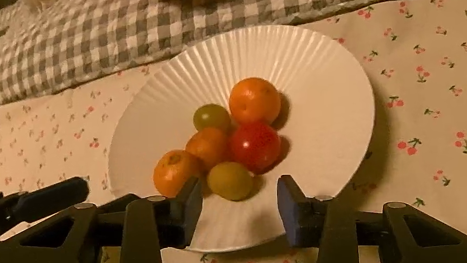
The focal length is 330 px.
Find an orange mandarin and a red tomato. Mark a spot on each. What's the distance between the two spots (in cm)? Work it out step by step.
Orange mandarin: at (175, 173), depth ≈ 22.1 cm
Red tomato: at (255, 146), depth ≈ 23.5 cm
Difference across the image ≈ 5.7 cm
Depth difference = 23.5 - 22.1 = 1.4 cm
Total distance = √(difference across the image² + depth difference²) = √(5.7² + 1.4²) = 5.9 cm
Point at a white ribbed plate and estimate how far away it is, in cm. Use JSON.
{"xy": [310, 59], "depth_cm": 27.6}
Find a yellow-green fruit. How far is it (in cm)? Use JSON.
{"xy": [231, 180], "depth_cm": 22.2}
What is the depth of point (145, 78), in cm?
39.3
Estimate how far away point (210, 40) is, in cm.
32.7
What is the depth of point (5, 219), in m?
0.161
